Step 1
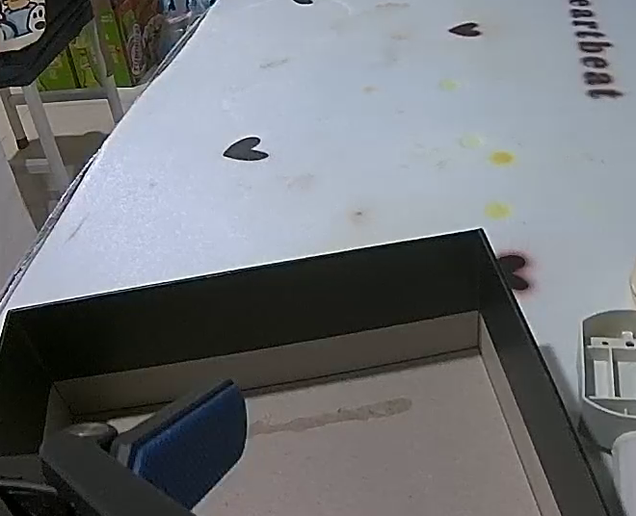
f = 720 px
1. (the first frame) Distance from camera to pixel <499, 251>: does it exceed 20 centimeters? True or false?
true
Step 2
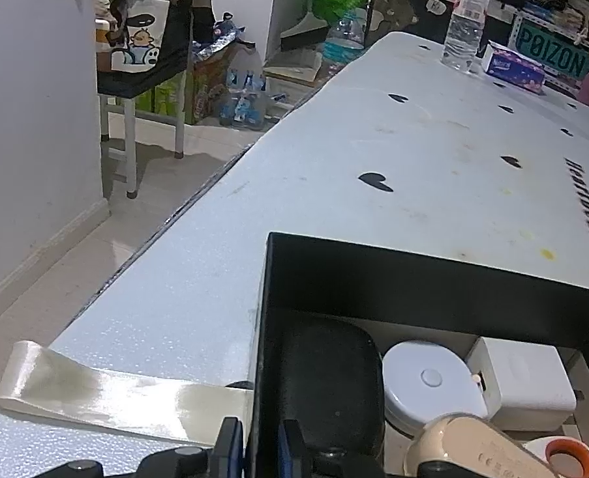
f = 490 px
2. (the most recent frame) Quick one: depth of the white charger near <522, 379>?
21.5 centimeters
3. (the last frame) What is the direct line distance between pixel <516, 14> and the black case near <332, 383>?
198.0 centimeters
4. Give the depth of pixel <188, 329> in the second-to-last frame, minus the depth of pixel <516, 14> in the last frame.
-138.4 centimeters
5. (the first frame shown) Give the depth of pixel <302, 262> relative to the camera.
27.3 centimeters
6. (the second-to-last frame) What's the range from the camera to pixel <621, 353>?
28.0 centimeters
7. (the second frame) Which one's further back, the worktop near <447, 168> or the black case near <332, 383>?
the worktop
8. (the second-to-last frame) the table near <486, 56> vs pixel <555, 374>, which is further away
the table near <486, 56>
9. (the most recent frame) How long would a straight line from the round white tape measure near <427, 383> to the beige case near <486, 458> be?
5.8 centimeters
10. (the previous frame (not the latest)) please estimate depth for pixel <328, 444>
28.6 centimeters
